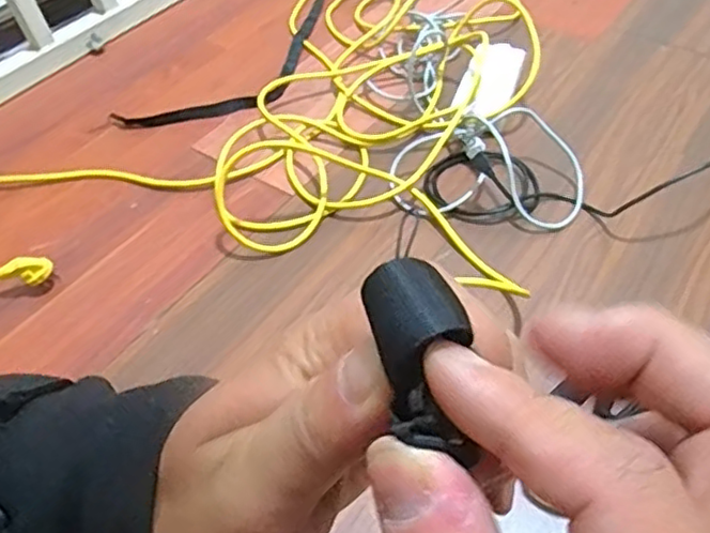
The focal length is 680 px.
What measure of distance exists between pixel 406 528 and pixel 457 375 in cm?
2.9

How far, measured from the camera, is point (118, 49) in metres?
1.12

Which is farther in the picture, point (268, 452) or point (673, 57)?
point (673, 57)

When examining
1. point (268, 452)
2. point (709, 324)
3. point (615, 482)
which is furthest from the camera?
point (709, 324)

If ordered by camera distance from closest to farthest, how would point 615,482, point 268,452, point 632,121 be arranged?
point 615,482 → point 268,452 → point 632,121

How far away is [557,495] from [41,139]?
3.319 feet

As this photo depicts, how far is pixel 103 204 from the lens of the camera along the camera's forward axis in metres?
0.90

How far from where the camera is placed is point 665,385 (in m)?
0.13

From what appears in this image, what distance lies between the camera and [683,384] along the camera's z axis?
0.12m

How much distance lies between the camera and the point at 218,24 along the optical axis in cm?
116.5

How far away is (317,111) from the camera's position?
1.01 metres

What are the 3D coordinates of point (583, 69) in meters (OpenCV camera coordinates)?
(0.358, -0.309, 1.031)

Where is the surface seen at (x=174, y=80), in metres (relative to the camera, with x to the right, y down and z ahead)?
(-0.270, -0.281, 1.060)

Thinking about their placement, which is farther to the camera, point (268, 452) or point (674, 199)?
point (674, 199)

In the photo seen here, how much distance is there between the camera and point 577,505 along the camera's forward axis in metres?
0.11

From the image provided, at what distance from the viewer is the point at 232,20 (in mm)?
1169

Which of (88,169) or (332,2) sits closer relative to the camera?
(88,169)

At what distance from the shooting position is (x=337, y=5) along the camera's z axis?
1.18 m

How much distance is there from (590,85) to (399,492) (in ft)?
3.29

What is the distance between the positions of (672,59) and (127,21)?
881 millimetres

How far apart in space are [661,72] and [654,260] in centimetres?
39.4

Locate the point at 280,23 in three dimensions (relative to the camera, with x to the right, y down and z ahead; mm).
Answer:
(-123, -412, 1164)

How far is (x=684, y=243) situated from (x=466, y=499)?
780 mm
